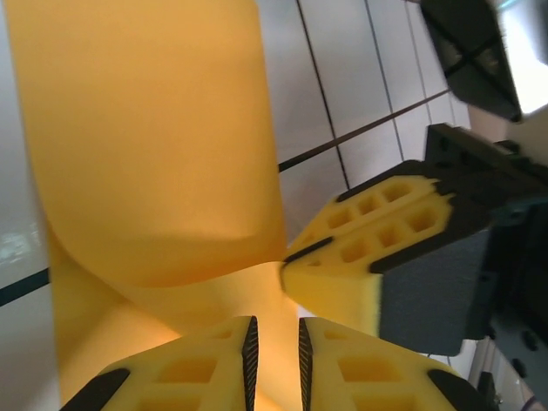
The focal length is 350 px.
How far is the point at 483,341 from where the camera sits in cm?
45.2

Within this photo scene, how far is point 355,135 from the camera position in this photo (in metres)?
0.230

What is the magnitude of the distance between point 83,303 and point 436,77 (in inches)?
16.37

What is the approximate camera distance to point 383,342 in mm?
74

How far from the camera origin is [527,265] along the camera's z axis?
11.2 centimetres

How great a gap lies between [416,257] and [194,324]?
7.7 cm

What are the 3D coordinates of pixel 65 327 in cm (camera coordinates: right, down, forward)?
(-5.7, 3.4, 9.3)

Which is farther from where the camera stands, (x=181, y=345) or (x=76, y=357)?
(x=76, y=357)

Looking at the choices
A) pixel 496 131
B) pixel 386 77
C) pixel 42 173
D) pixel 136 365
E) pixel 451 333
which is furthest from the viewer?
pixel 496 131

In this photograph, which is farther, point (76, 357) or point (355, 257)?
point (355, 257)

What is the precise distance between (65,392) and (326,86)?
190mm

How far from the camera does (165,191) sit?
0.394ft

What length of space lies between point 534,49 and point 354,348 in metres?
0.088

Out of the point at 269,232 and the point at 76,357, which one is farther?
the point at 269,232

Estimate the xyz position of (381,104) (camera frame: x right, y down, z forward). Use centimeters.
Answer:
(8.3, -7.9, 26.7)

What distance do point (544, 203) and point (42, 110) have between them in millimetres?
146

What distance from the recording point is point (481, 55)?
0.105 metres

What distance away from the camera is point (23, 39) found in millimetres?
92

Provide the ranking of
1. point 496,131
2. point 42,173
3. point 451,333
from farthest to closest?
1. point 496,131
2. point 451,333
3. point 42,173

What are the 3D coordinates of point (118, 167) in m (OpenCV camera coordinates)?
(-0.049, -0.012, 0.109)

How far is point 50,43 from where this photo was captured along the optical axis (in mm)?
97

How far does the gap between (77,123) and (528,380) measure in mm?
167

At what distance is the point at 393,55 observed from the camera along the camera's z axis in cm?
29.7
